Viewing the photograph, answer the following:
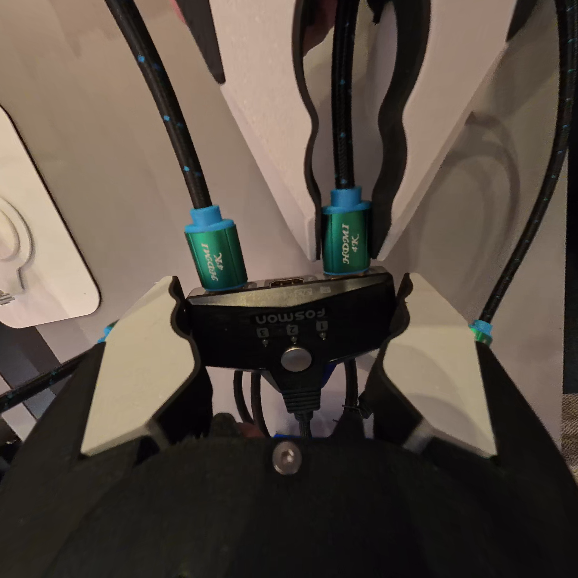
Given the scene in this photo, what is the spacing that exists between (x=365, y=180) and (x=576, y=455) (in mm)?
1640

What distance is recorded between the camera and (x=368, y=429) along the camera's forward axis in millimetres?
292

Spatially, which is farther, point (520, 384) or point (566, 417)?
point (566, 417)

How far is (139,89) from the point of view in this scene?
0.680 feet

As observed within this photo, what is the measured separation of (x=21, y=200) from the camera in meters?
0.25

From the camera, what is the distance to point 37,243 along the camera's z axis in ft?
0.88

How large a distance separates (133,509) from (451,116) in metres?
0.11

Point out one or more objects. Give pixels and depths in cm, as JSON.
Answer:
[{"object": "black HDMI switch", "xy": [290, 325], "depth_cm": 10.5}]

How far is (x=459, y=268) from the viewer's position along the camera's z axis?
8.58 inches

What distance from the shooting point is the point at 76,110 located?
0.22 m

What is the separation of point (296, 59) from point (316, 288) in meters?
0.07

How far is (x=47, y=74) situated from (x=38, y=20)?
36 mm

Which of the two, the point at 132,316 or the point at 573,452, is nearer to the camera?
the point at 132,316

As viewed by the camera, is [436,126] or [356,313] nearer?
[436,126]

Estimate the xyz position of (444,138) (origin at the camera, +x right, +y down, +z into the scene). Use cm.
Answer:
(4.4, -4.3, 6.9)

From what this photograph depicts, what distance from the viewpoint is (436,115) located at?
6.6 cm

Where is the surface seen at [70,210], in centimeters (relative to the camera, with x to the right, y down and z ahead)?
(-22.9, -8.2, 25.4)

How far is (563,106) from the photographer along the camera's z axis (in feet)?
0.44
